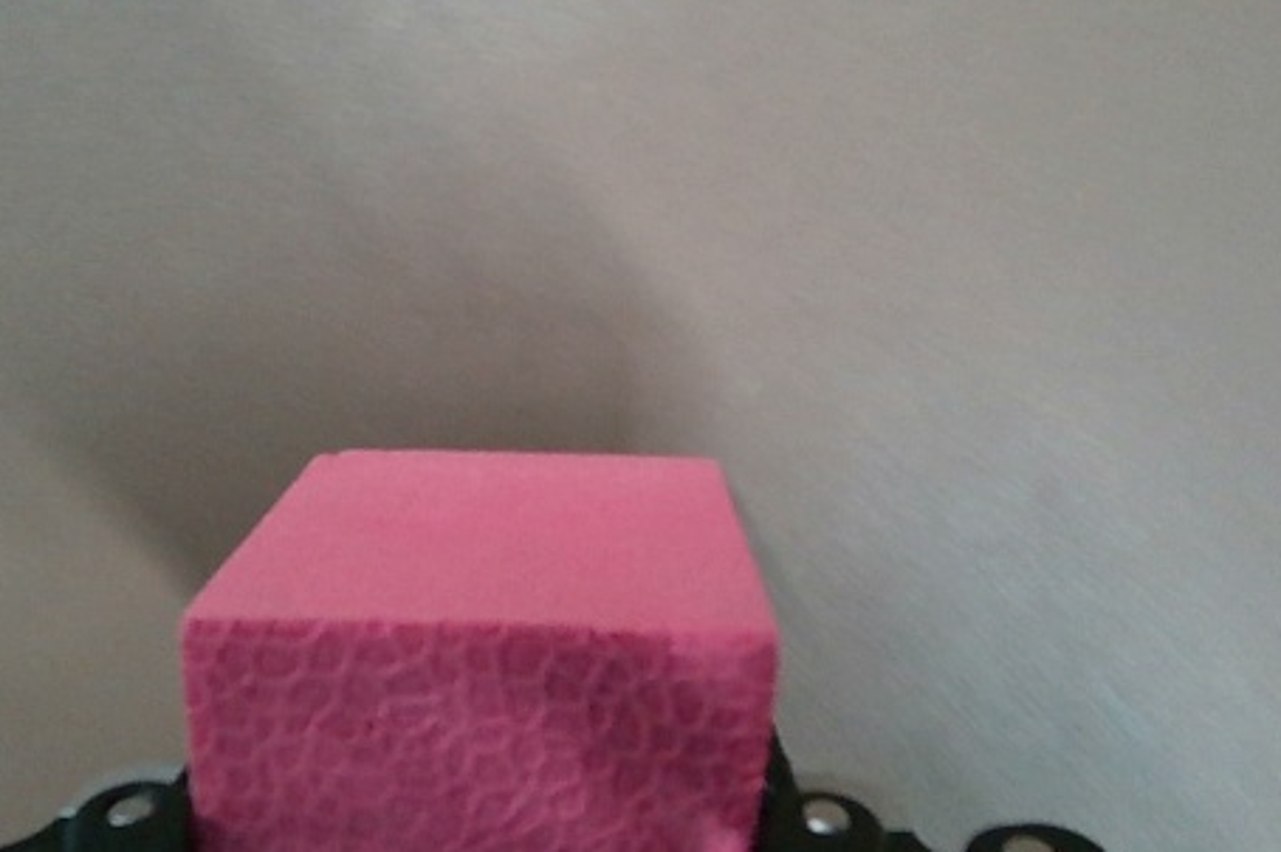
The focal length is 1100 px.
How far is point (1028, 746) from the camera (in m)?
0.193
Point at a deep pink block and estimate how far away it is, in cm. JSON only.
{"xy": [483, 672], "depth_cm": 10.6}
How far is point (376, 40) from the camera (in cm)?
17.6
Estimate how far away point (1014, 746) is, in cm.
19.3
